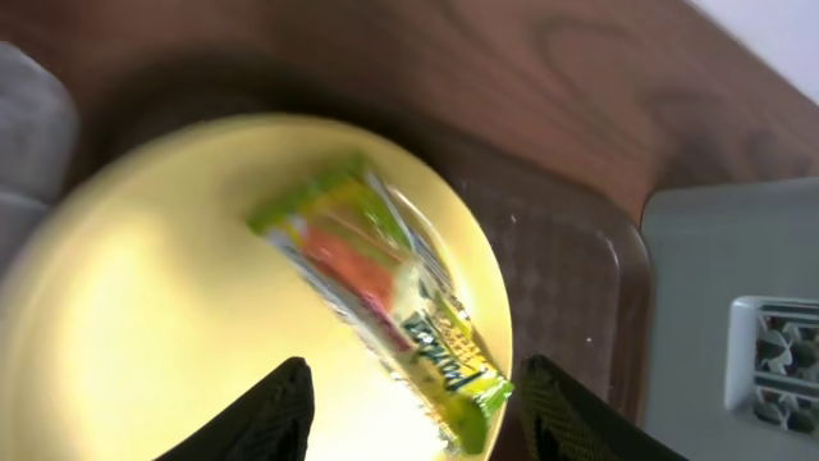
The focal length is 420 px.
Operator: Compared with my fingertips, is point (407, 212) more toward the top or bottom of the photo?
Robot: Top
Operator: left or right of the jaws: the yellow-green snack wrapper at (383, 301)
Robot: Left
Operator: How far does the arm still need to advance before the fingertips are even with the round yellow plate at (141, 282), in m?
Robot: 0.051 m
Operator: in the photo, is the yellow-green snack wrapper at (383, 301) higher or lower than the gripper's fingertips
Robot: Higher
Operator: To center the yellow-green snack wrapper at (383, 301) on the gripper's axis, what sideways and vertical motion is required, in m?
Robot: Left by 0.012 m and down by 0.030 m
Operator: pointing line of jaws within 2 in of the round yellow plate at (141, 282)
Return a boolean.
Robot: False
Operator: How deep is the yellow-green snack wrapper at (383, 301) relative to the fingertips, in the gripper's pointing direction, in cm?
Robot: 7.3 cm
